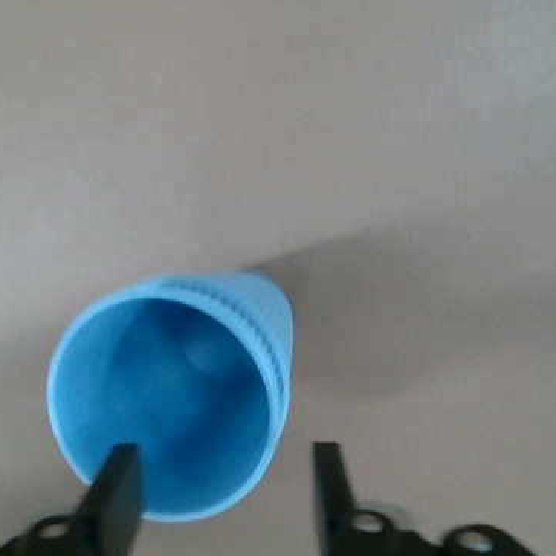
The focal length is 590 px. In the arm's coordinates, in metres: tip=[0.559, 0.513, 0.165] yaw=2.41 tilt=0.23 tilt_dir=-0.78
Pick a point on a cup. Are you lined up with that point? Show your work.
Cup: at (173, 368)
Where the gripper would land: (286, 374)
Offset right in the picture ≈ -0.058 m
Offset up in the picture ≈ -0.005 m
Picture right, in the arm's axes = (cos(yaw), sin(yaw)) = (cos(2.41), sin(2.41)) = (-0.744, 0.668)
Picture up, in the arm's axes = (-sin(yaw), cos(yaw)) = (-0.668, -0.744)
Move = offset right × picture right + offset up × picture up = -0.058 × (-0.744, 0.668) + (-0.005) × (-0.668, -0.744) = (0.046, -0.035) m
New position = tip + move = (0.559, 0.513) + (0.046, -0.035) = (0.605, 0.478) m
Distance to move = √(0.046² + (-0.035)²) = 0.058 m
Lined up (within 0.02 m)? 0.058 ≥ 0.02, so no
